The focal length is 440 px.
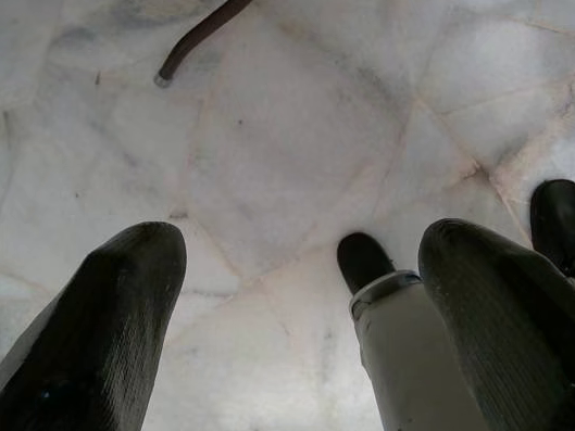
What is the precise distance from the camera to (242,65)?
68.0cm

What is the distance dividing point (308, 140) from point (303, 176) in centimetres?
5.4

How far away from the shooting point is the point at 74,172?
28.87 inches

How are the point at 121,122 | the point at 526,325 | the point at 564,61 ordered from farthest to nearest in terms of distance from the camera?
the point at 121,122 → the point at 564,61 → the point at 526,325

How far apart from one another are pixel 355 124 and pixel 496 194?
219 millimetres

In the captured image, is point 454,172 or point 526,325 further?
point 454,172

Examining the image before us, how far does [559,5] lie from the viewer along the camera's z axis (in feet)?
2.02

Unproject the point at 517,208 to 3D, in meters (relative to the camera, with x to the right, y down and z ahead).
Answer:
(0.318, -0.009, 0.622)

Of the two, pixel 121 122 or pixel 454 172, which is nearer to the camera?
pixel 454 172

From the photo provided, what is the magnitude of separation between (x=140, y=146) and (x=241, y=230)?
0.22 m

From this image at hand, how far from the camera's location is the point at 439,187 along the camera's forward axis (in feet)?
2.08

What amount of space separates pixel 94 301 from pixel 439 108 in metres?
0.65

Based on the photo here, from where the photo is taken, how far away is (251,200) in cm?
67.6

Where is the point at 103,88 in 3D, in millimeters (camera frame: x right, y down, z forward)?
(-308, -213, 723)

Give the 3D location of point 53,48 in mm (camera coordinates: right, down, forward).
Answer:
(-412, -295, 754)

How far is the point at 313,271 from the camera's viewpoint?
2.169 ft

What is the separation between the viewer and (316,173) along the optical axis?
0.66 m

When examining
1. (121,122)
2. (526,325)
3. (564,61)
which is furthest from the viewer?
(121,122)

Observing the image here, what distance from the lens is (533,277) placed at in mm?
71

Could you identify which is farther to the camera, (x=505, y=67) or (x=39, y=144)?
(x=39, y=144)

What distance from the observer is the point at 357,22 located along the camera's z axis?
65.5 cm

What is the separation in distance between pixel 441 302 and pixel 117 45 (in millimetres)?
762

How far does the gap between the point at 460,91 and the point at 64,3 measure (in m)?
0.68
